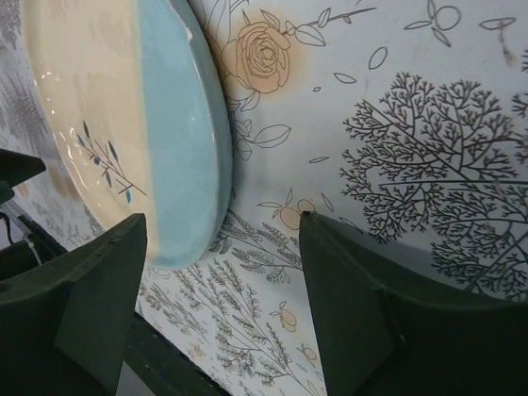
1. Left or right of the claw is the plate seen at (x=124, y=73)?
Left
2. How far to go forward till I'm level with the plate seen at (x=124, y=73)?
0.088 m
